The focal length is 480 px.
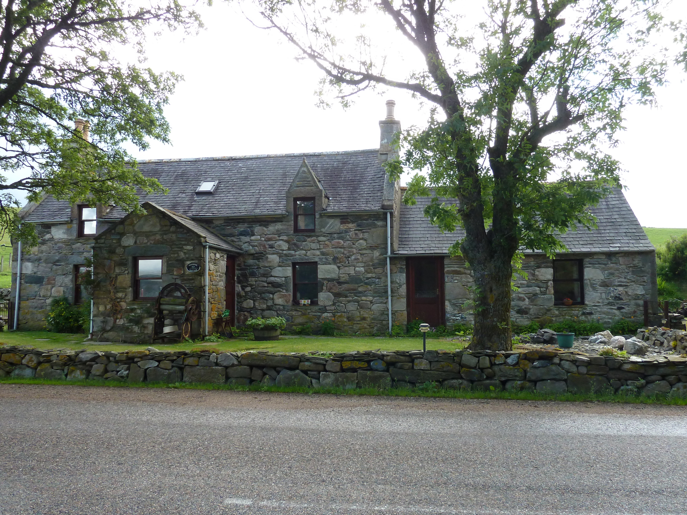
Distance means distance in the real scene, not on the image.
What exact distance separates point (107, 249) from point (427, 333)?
36.8 feet

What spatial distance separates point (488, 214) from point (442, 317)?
800cm

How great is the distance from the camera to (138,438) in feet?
19.2

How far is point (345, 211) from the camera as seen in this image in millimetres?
17828

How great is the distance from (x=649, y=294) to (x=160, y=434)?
1704cm

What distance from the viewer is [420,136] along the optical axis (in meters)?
9.30

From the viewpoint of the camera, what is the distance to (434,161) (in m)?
9.64

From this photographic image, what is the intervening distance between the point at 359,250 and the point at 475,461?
13132mm

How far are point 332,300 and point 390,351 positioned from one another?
830 cm

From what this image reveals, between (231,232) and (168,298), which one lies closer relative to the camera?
(168,298)

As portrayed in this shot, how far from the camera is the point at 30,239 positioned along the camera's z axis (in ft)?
44.2

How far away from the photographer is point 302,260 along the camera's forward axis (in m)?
18.2

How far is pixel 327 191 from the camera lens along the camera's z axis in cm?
1913

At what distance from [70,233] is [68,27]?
922 centimetres

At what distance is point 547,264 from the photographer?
1749 cm

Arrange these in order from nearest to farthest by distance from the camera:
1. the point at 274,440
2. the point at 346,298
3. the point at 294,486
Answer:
1. the point at 294,486
2. the point at 274,440
3. the point at 346,298

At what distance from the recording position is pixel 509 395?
26.9 feet

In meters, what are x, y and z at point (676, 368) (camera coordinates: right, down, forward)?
(5.64, 1.88, 8.13)

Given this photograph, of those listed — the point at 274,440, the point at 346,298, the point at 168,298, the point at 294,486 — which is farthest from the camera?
the point at 346,298

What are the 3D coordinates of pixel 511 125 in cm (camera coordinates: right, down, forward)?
(333, -261, 949)

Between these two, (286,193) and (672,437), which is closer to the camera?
(672,437)

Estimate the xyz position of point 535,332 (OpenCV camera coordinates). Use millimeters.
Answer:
(6735, 2613, 16819)

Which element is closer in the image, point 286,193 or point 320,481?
point 320,481
